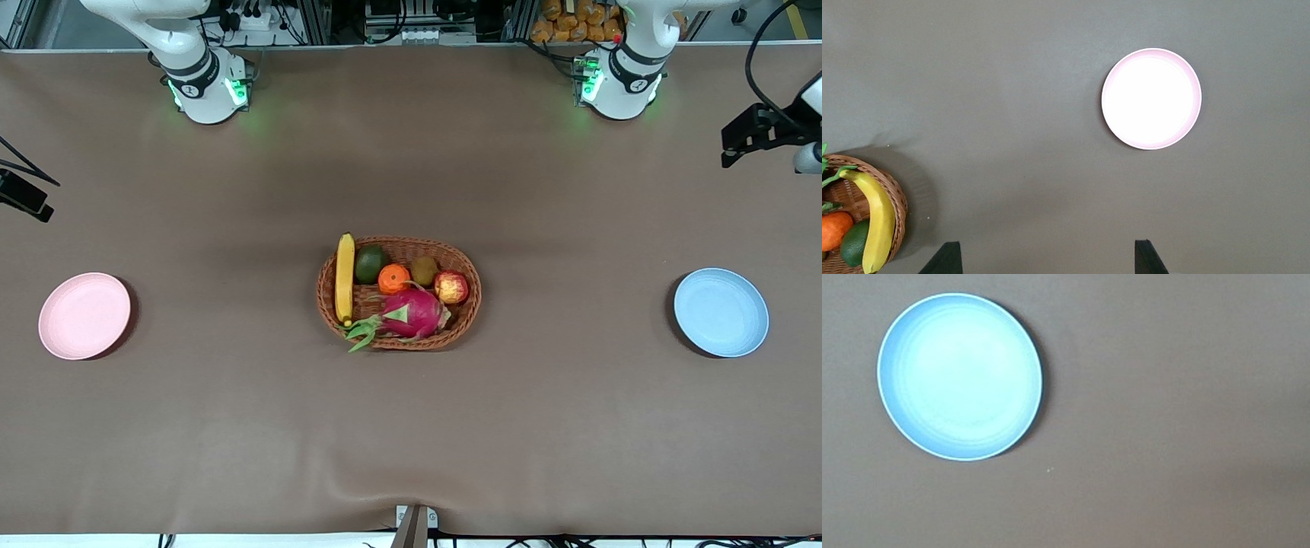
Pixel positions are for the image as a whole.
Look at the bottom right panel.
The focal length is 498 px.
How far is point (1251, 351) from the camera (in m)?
0.601
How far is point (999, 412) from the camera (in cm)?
61.6
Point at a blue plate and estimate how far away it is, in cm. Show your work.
Pixel: (958, 378)
Opposite edges: (960, 293), (960, 460)
Size in the image = 460 - 293 = 167 px
Actual size ~ 19.9 cm
Distance = focal length * actual size / size in the image = 498 * 19.9 / 167 = 59.3 cm
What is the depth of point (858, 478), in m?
0.642
